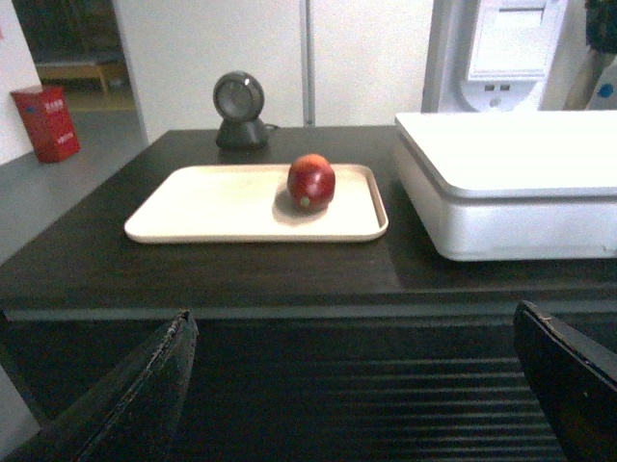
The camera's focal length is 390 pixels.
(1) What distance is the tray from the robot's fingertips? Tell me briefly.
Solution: 44.0 cm.
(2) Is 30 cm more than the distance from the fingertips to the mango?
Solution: nope
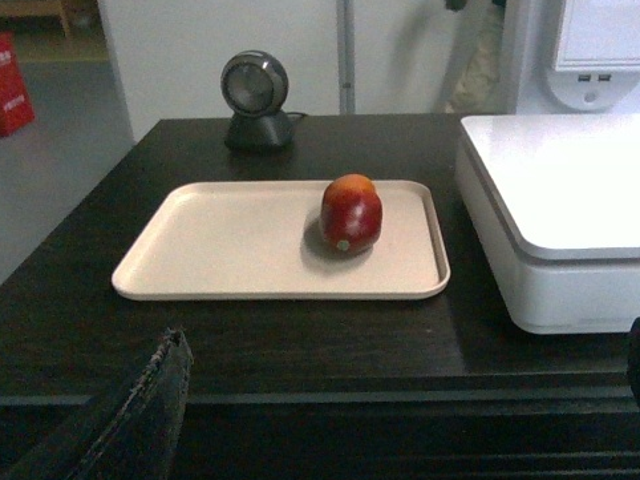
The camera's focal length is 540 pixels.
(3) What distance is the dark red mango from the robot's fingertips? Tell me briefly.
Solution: 39.7 cm.
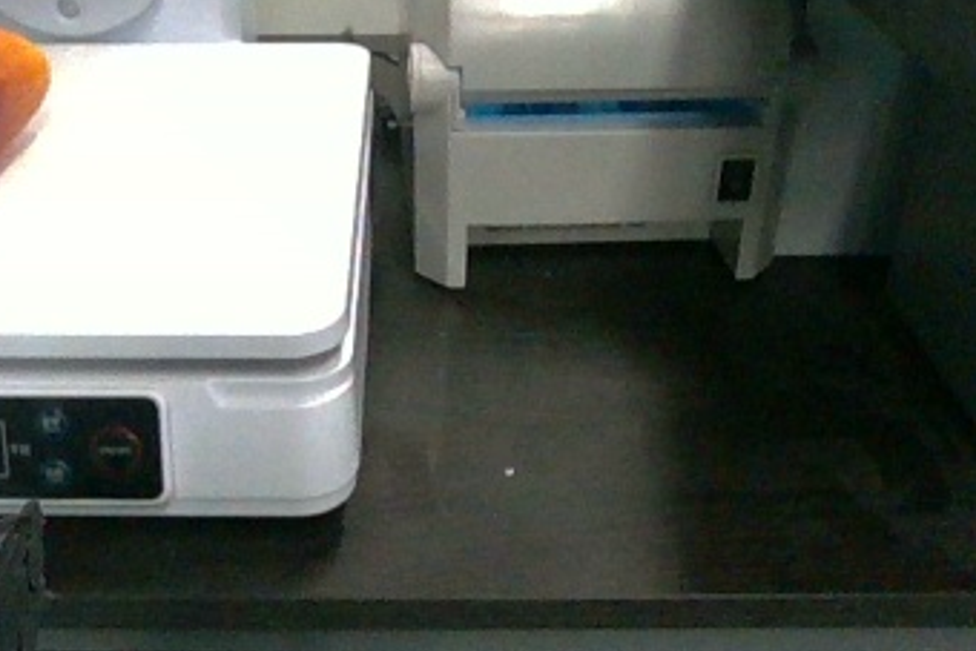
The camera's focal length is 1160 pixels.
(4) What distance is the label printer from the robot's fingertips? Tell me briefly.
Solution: 43.0 cm.
